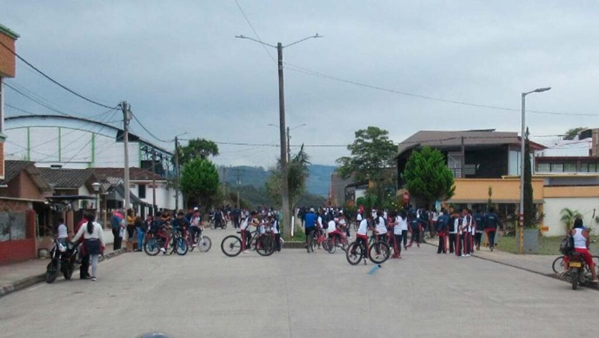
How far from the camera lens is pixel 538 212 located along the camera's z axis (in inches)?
2104

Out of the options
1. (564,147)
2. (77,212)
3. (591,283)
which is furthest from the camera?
(564,147)

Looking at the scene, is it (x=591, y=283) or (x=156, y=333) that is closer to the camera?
(x=156, y=333)

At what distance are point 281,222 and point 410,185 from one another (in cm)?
926

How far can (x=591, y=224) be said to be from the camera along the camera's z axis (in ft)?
177

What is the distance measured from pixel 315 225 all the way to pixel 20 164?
40.4 ft

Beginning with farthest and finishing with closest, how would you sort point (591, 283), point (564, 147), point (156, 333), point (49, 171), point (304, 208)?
1. point (564, 147)
2. point (304, 208)
3. point (49, 171)
4. point (591, 283)
5. point (156, 333)

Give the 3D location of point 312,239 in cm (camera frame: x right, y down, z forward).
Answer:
(50, 282, 3238)

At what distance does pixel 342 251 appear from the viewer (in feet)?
106

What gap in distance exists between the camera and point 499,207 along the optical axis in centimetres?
5541

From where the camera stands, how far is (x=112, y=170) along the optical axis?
257 ft

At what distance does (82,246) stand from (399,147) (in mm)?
61064

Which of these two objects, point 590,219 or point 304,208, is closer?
point 590,219

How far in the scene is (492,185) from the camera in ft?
180

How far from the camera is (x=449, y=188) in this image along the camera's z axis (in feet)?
169

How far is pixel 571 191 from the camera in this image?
53875 millimetres

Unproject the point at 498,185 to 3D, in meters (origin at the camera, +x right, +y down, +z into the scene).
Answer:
(13.52, 1.12, 54.91)

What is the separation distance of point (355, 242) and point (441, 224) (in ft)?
26.2

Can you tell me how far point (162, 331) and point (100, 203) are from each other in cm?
3636

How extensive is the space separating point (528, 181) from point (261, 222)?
2235 cm

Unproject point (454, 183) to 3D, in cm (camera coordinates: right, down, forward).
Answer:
(1019, 92, 5309)

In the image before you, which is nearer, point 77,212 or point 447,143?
point 77,212

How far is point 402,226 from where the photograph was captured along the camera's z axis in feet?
95.3
